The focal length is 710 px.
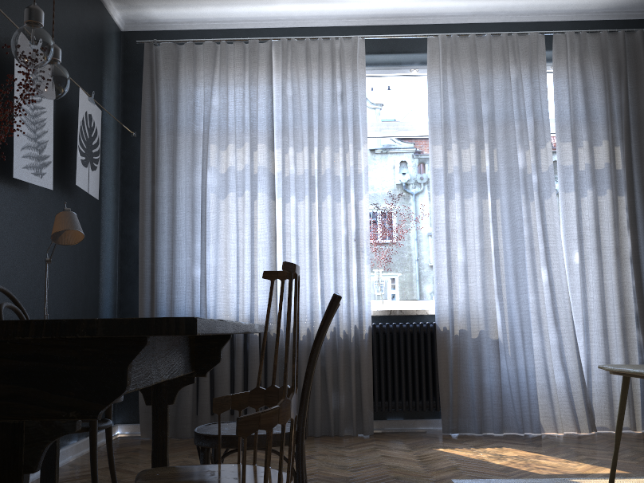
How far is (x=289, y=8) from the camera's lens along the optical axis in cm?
507

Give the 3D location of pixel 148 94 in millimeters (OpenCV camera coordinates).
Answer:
(-1233, -1045, 5004)

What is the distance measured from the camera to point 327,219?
16.1 feet

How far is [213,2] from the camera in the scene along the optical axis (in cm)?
495

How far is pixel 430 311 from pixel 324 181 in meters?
1.17

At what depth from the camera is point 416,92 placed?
5.42 metres

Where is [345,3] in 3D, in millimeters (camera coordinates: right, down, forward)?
(166, -1687, 5018)

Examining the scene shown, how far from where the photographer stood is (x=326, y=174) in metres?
4.94

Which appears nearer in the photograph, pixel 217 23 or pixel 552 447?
pixel 552 447

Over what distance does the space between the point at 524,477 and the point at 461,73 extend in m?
2.86

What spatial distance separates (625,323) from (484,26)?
2.35 metres

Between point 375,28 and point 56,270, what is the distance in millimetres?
2904

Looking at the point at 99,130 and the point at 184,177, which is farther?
the point at 184,177

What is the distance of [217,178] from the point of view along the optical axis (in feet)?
16.2

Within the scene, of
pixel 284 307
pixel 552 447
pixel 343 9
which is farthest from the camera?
pixel 343 9

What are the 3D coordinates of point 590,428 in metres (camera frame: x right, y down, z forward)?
(1.77, 1.23, 4.67)

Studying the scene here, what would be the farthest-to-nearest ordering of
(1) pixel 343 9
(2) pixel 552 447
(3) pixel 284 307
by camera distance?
(1) pixel 343 9 > (3) pixel 284 307 > (2) pixel 552 447

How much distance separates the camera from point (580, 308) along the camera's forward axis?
15.8ft

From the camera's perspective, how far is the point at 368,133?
535cm

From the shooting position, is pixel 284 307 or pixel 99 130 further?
pixel 284 307

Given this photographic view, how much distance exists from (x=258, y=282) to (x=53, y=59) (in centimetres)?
286

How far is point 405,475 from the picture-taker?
341 centimetres

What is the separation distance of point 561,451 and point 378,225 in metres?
1.85
